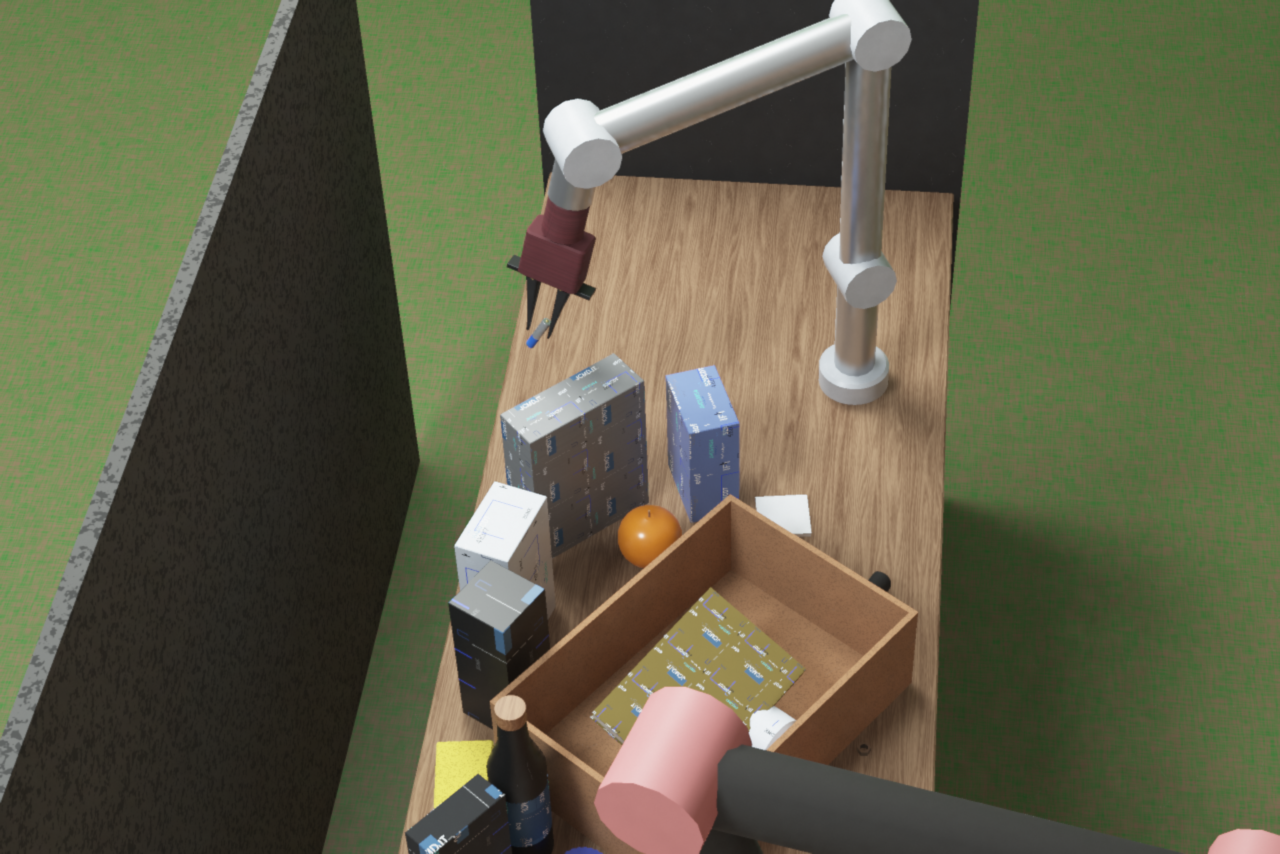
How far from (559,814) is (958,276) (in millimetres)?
1742

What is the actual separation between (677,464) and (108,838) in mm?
814

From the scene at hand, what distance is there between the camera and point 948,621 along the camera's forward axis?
337.1 centimetres

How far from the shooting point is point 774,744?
231.9 cm

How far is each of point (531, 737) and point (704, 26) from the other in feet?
3.411

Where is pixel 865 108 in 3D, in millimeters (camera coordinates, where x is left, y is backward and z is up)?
(-245, -2513, 347)

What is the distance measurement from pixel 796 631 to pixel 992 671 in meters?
0.814

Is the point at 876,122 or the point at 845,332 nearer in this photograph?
the point at 876,122

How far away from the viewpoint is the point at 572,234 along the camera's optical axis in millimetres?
2493

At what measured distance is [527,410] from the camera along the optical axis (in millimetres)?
2543

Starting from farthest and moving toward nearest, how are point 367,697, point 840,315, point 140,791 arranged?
point 367,697, point 840,315, point 140,791

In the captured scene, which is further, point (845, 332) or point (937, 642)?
point (845, 332)

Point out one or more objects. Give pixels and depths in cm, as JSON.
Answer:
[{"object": "tile", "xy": [787, 512], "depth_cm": 269.2}]

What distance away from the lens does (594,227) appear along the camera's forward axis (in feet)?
10.057

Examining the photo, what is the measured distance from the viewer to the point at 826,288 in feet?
9.741

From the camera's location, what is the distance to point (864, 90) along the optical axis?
8.190 ft

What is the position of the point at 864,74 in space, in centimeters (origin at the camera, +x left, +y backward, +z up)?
(-24.1, -248.1, 37.9)

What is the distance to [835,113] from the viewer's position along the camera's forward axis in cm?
302.1
